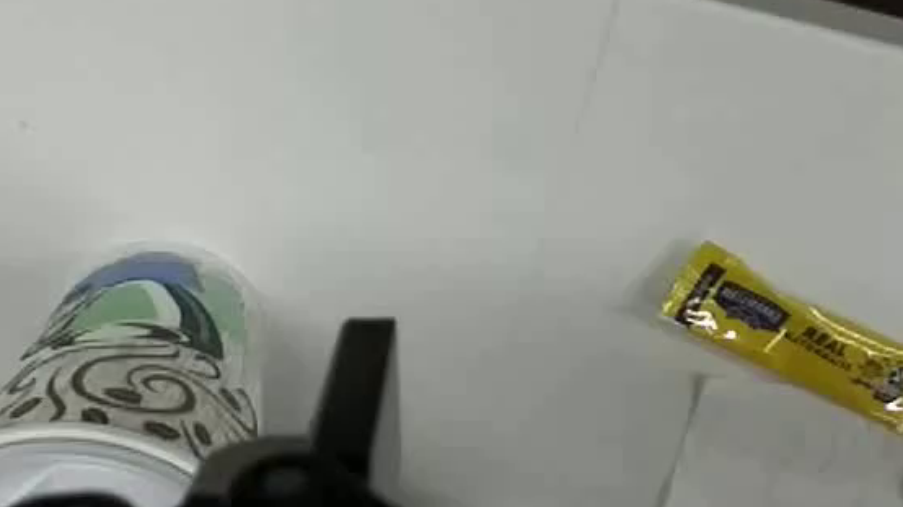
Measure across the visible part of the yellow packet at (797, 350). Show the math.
Actual size ~ 2.7 cm
Edges: (782, 380), (819, 308)
Size in pixels = sqrt((819 - 782)**2 + (380 - 308)**2) = 81 px
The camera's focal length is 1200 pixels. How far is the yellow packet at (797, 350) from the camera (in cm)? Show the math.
Depth = focal length * actual size / size in pixels = 1200 * 2.7 / 81 = 40.0 cm
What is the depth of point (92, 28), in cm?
33.2
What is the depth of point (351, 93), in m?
0.345
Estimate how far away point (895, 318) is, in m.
0.391
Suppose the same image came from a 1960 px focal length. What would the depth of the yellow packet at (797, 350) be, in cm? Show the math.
Depth = focal length * actual size / size in pixels = 1960 * 2.7 / 81 = 65.3 cm
